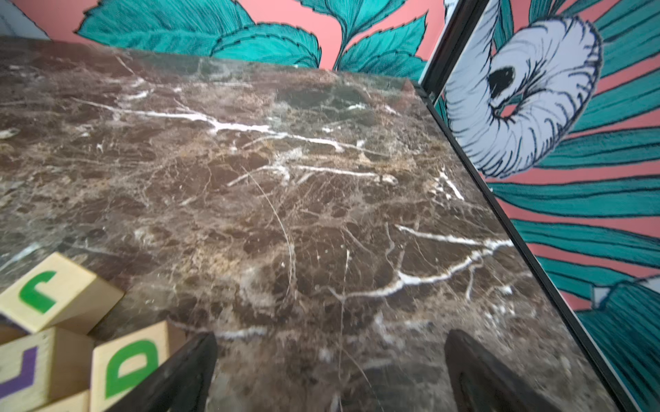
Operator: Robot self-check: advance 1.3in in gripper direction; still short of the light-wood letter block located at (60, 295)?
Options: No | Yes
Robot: No
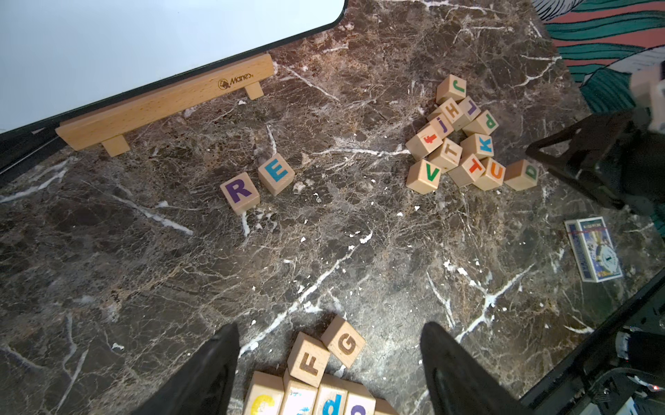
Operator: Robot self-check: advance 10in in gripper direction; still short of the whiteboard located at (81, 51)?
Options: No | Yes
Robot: No
